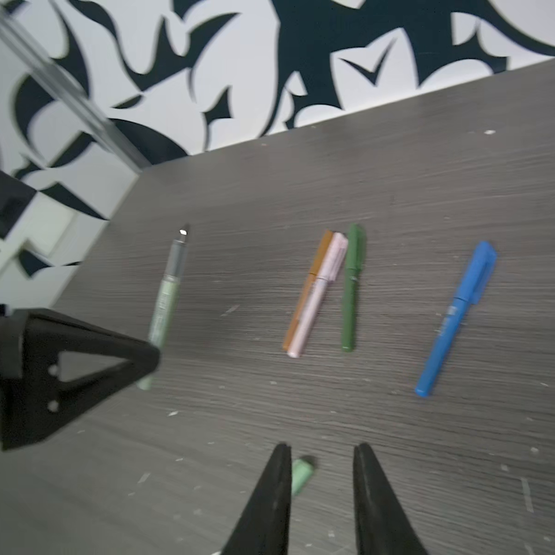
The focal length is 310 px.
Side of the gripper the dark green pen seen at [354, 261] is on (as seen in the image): right
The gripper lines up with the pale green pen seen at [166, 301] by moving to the left.
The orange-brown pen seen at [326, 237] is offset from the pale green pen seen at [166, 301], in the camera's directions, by 12.4 centimeters to the right, 6.1 centimeters up and 11.8 centimeters forward.
